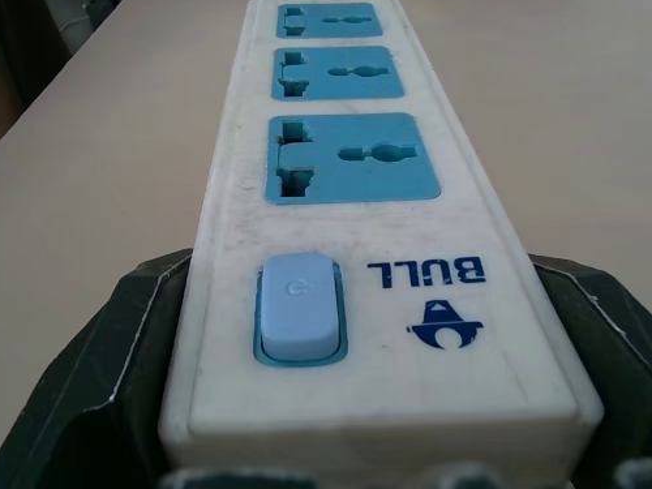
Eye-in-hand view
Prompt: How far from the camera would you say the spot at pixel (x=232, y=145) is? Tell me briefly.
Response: The range from the camera to the spot at pixel (x=232, y=145) is 11.1 centimetres.

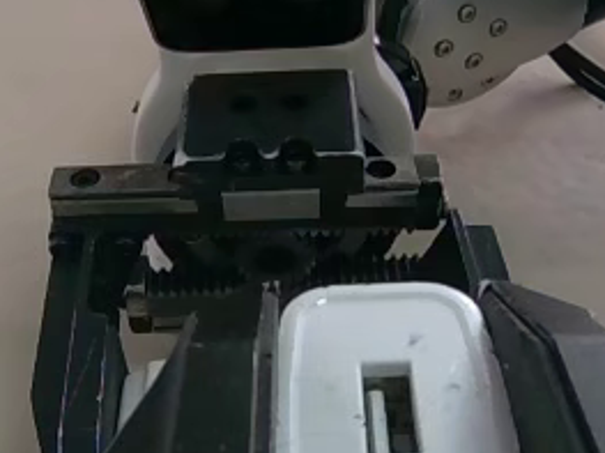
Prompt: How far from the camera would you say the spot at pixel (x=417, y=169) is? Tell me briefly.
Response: The range from the camera to the spot at pixel (x=417, y=169) is 18.5 centimetres.

